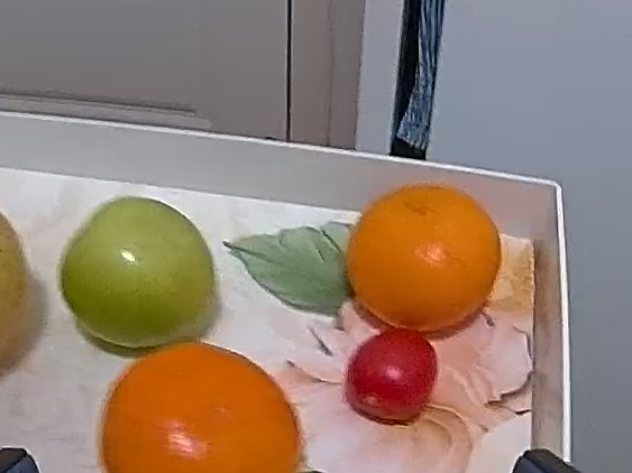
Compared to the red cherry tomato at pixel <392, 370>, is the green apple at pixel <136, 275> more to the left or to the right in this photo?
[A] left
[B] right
A
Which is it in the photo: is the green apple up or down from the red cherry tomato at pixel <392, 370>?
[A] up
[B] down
A
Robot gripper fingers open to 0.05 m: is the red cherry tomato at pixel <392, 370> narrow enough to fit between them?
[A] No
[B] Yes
B
